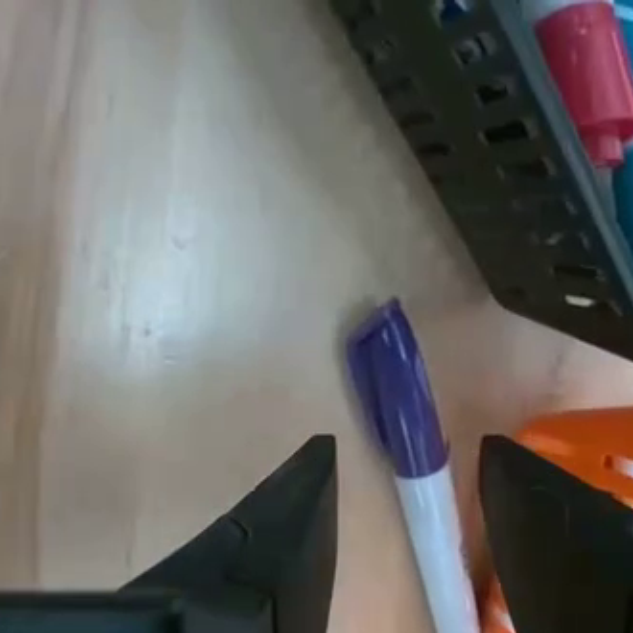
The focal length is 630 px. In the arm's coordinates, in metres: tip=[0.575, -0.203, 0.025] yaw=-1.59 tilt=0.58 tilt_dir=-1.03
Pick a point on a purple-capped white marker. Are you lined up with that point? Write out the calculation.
Purple-capped white marker: pixel (417, 476)
Spot straight below the gripper: (334, 426)
Error right in the image ≈ 0.015 m
Error up in the image ≈ -0.010 m
Image right, in the arm's axes = (cos(yaw), sin(yaw)) = (cos(-1.59), sin(-1.59)) = (-0.019, -1.000)
Image up, in the arm's axes = (-sin(yaw), cos(yaw)) = (1.000, -0.019)
Move = error right × image right + error up × image up = 0.015 × (-0.019, -1.000) + (-0.010) × (1.000, -0.019) = (-0.010, -0.015) m
New position = tip + move = (0.575, -0.203) + (-0.010, -0.015) = (0.565, -0.218) m
Length of the move = √((-0.010)² + (-0.015)²) = 0.018 m
Lined up (within 0.02 m)? 0.018 < 0.02, so yes
